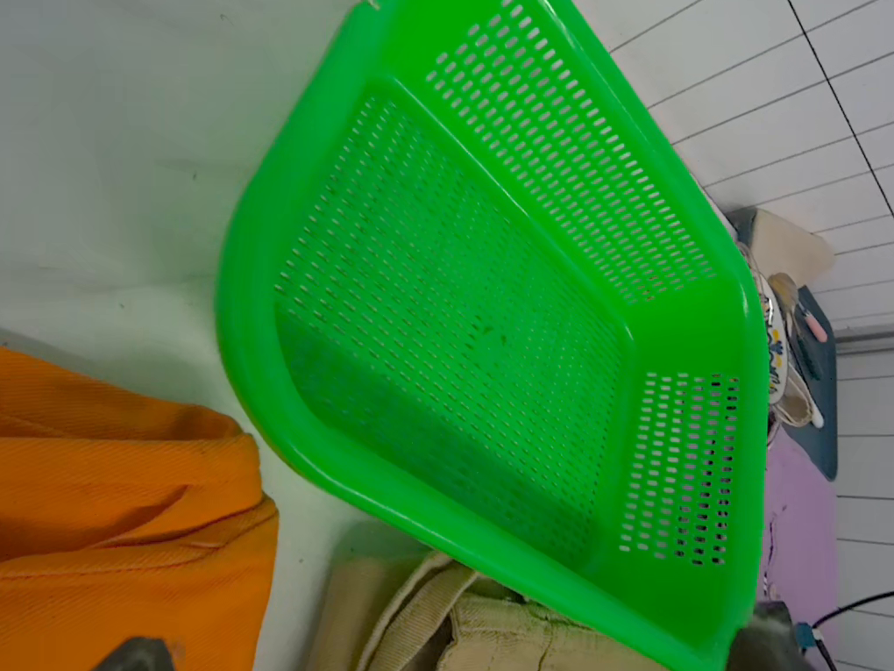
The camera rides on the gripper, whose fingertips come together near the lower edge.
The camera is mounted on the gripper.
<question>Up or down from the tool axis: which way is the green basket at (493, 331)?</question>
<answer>down</answer>
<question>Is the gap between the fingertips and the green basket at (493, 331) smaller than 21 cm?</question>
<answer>no</answer>
